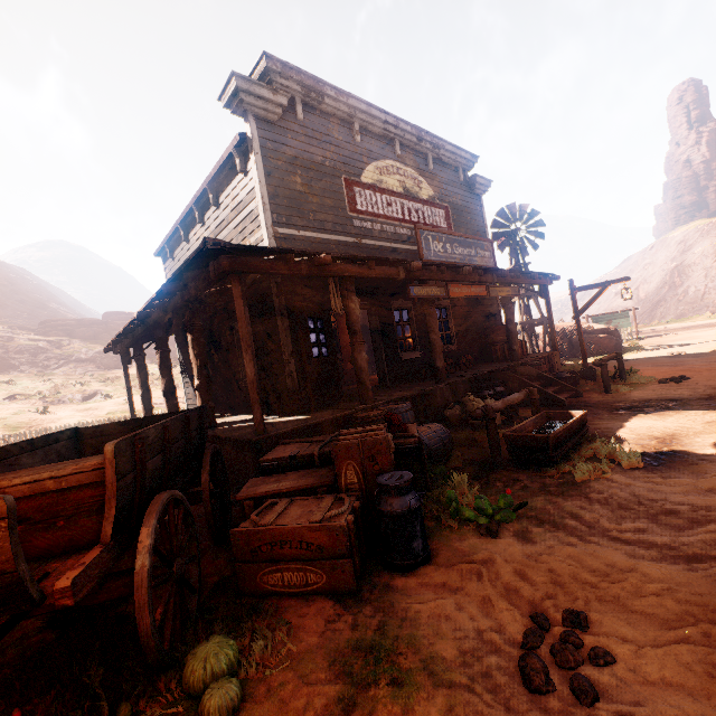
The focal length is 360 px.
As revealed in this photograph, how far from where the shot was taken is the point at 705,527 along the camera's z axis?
305cm

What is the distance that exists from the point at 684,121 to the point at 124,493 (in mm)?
100953

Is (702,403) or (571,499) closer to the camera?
(571,499)

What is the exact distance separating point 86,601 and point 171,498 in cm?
81

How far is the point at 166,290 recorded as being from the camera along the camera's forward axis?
19.6ft

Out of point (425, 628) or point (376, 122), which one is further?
point (376, 122)

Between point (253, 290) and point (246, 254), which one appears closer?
point (246, 254)

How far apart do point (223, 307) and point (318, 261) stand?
5.24 meters

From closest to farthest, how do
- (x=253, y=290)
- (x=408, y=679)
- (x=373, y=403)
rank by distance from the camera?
(x=408, y=679) < (x=373, y=403) < (x=253, y=290)

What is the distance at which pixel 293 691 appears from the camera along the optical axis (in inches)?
84.4

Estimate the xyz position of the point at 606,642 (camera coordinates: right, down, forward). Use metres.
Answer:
(1.47, 1.68, 2.11)

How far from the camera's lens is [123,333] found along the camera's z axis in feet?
30.4

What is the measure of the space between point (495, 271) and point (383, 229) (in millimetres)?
3453

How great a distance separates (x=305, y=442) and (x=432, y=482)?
6.03 ft

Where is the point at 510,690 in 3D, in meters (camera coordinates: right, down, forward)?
(0.83, 1.81, 1.95)

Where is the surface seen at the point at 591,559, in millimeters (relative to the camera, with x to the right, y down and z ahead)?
(1894, 1639, 2906)

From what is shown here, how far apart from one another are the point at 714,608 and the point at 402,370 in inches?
321

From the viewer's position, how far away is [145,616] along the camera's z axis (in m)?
2.13

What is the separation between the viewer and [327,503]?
3.35 m

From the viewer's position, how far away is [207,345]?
1143cm

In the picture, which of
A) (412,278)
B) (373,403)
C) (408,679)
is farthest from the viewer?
(412,278)

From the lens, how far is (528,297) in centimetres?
1900

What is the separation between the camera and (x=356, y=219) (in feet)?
31.9
